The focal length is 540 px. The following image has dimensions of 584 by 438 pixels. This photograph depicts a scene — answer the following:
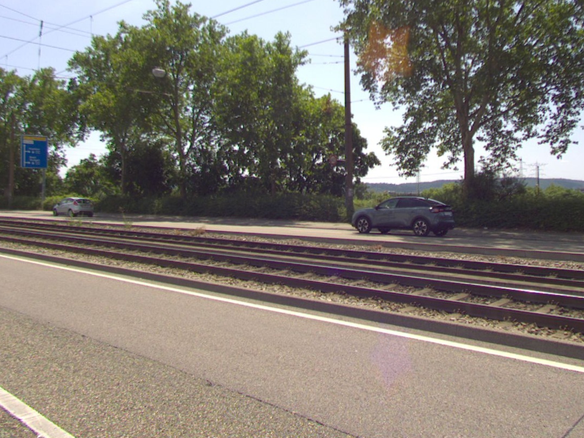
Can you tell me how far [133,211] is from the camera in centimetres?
4690

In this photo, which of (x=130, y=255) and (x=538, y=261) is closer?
(x=538, y=261)

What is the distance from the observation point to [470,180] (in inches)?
1071

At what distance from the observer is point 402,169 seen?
30471 millimetres

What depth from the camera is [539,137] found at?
83.1ft

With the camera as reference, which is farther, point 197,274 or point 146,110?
point 146,110

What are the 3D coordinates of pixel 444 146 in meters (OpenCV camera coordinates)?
(9.06, -4.18, 31.33)

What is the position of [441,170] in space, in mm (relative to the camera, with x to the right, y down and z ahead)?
(8739, -2753, 30965)

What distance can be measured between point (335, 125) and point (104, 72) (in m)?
25.1

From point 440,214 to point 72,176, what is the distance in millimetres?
58750

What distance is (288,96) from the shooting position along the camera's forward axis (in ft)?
115

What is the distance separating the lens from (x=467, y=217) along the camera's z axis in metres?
19.5

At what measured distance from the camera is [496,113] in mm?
28572

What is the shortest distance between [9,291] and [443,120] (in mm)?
25938

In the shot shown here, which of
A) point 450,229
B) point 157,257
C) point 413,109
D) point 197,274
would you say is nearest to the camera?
point 197,274

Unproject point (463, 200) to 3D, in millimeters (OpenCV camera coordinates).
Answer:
(8821, -904, 27221)

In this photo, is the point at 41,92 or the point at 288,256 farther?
the point at 41,92

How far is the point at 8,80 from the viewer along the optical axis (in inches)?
2613

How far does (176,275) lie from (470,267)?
6.21m

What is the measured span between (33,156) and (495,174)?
5033 cm

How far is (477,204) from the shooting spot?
26203 mm

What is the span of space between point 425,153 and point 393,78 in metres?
6.51

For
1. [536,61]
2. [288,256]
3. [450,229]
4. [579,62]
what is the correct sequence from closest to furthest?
1. [288,256]
2. [450,229]
3. [536,61]
4. [579,62]
